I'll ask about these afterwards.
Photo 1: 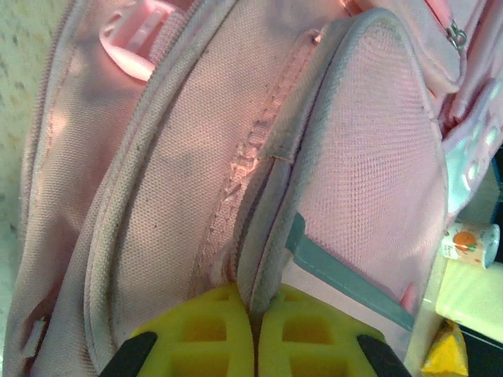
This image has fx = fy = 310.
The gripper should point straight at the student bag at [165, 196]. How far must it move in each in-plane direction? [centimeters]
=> 2.7 left, then 2.9 up
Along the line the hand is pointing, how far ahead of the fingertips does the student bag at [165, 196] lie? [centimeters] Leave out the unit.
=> 1.3
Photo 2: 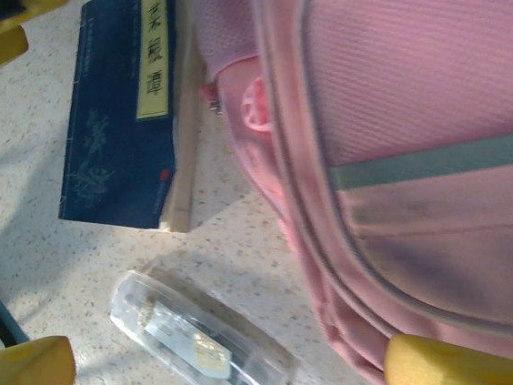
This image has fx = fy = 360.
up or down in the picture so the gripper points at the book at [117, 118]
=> up
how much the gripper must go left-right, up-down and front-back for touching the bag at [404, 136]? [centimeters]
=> 6.0 right, then 4.5 up, then 5.3 forward
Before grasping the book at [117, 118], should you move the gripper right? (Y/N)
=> N
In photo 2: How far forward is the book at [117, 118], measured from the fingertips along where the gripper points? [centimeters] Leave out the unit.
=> 20.5
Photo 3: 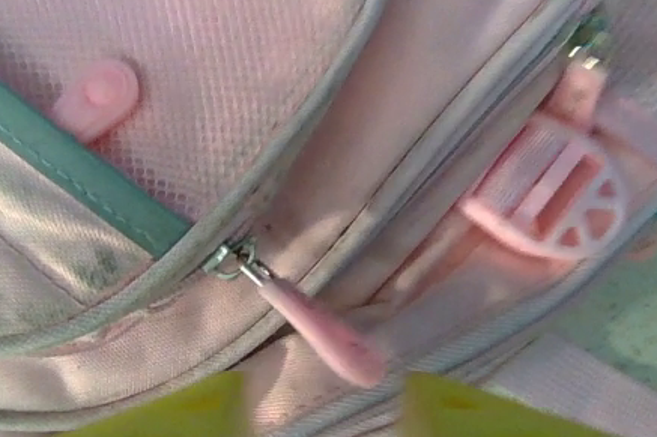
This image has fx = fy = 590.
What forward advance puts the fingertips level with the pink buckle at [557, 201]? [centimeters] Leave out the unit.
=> 6.7
